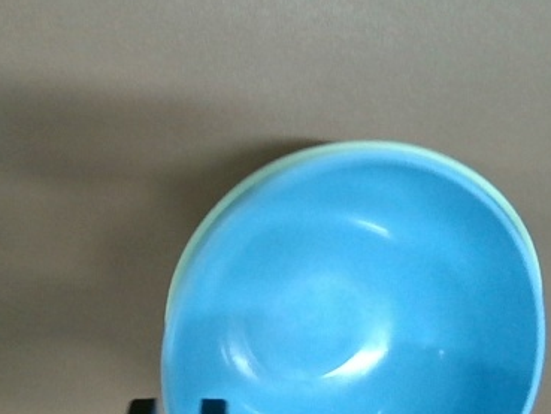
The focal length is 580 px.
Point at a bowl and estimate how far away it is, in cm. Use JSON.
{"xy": [354, 298], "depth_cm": 22.6}
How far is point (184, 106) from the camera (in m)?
0.236
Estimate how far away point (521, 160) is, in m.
0.247
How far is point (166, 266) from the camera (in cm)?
25.7
